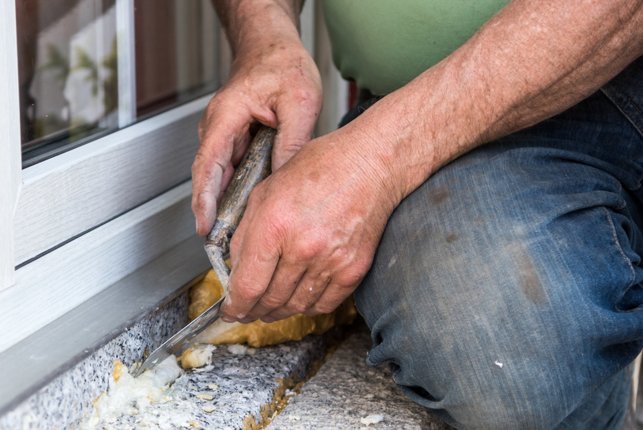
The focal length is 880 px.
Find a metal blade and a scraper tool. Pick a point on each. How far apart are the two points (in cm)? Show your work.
Metal blade: at (181, 338), depth: about 69.9 cm
Scraper tool: at (222, 238), depth: about 67.1 cm
Gap across the image: about 8.8 cm
Depth gap = 69.9 - 67.1 = 2.8 cm
Distance = sqrt(gap across the image^2 + depth gap^2) = sqrt(8.8^2 + 2.8^2) = 9.2 cm
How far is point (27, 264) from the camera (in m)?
0.647
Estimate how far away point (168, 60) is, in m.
0.887
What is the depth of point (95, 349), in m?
0.632
